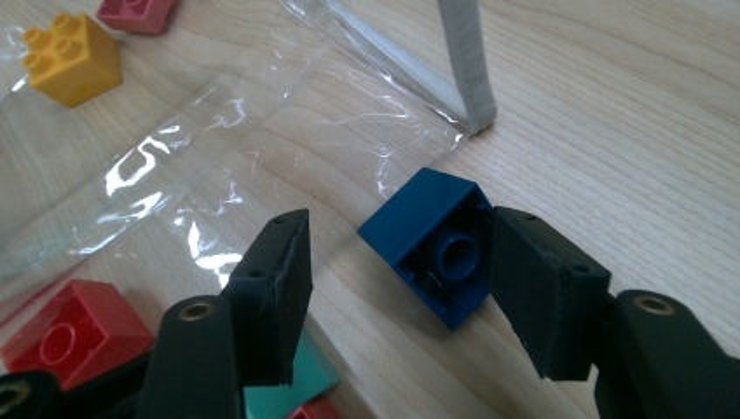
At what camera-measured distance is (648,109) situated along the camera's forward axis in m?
0.127

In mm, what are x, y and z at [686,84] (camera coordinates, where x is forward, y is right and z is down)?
(127, 108, -43)

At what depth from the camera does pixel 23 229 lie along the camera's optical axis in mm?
170

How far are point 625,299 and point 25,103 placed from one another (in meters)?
0.272

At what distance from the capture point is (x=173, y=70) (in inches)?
7.20

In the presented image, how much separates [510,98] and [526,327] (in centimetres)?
9.1

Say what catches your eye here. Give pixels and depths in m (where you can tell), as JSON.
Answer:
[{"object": "pink brick", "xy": [135, 14]}, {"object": "dark blue brick", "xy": [431, 240], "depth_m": 0.104}, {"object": "yellow brick", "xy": [70, 56], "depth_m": 0.171}]

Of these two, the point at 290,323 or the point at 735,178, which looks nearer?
the point at 290,323

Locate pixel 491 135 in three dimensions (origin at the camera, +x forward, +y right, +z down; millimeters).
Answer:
(136, 44, -27)

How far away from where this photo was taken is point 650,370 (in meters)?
0.051

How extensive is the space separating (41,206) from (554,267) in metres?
0.212

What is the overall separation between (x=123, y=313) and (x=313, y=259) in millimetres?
69

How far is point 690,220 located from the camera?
11.3cm

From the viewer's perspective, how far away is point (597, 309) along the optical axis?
0.067 m

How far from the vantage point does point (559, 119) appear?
0.133 metres

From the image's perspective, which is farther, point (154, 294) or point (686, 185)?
point (154, 294)

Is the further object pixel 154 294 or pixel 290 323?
pixel 154 294

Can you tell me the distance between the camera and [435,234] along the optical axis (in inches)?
4.08
